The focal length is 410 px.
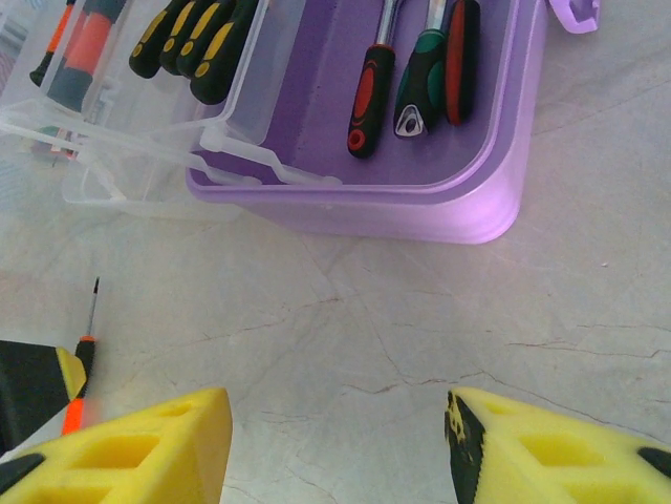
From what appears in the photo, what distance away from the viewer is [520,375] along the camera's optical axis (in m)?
0.17

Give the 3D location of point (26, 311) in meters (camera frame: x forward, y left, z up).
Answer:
(0.408, 0.304, -0.058)

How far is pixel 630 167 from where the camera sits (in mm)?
167

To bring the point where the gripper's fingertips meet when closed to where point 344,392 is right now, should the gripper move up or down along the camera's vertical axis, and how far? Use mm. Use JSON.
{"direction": "down", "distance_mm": 34}

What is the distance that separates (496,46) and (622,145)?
82mm

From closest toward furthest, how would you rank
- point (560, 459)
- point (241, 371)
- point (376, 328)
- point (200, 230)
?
point (560, 459) < point (376, 328) < point (241, 371) < point (200, 230)

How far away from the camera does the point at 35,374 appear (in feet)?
0.78

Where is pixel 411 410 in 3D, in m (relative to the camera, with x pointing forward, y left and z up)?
(0.185, -0.037, -0.071)

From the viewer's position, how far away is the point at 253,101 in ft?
0.56

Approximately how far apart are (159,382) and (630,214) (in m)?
0.28

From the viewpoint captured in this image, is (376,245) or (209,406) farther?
(376,245)

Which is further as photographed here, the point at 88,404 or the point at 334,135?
the point at 88,404

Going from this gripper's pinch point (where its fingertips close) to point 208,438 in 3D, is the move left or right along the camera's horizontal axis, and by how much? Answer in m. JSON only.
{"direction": "left", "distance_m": 0.025}

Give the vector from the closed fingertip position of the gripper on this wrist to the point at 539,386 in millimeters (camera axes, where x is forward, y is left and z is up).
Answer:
(69, -81, -18)

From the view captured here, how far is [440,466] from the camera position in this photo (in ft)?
0.56

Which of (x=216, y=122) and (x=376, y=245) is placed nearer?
(x=216, y=122)

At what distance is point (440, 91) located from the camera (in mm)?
210

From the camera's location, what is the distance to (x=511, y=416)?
2.92 inches

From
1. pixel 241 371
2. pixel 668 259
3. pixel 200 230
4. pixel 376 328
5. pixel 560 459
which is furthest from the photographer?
pixel 200 230

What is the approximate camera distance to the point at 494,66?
0.21 m

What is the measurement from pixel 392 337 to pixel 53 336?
32.6 cm

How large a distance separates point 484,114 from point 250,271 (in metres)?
0.16

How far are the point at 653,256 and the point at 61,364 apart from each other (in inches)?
12.37

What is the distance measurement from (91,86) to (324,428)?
0.20 m

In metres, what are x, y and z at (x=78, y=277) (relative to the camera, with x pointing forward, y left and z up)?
(0.373, 0.231, -0.022)

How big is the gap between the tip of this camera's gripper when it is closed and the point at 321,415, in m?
0.12

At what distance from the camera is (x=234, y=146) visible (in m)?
0.17
